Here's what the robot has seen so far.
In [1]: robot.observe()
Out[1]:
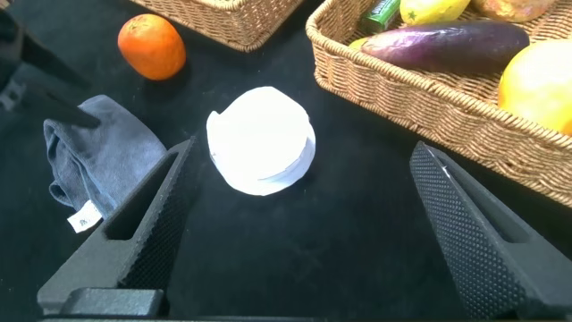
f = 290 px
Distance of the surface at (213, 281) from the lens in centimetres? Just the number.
25.8
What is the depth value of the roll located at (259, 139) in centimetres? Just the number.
27.2
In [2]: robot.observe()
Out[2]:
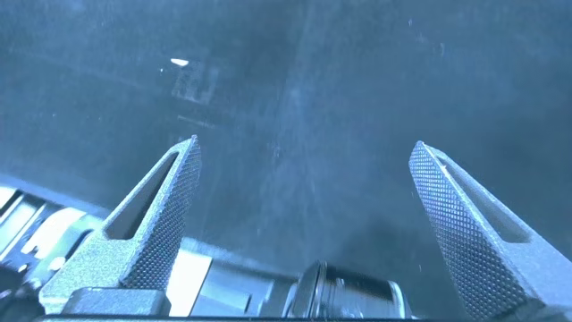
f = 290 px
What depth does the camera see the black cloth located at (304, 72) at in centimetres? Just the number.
32.6
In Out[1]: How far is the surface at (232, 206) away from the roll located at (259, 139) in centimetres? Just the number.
7.2
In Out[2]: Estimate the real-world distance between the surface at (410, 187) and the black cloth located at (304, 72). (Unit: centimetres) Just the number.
16.8
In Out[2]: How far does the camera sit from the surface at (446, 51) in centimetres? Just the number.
30.6
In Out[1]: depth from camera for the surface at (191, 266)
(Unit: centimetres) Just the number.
26.8
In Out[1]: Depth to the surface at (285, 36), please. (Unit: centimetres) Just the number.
37.2
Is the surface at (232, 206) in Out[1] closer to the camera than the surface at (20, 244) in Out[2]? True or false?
True
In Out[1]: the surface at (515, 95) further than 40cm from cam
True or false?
False
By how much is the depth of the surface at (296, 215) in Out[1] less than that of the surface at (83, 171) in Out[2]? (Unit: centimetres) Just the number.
8.6
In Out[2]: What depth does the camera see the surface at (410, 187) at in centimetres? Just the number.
29.7
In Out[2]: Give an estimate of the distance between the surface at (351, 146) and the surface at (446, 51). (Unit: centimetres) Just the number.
14.2
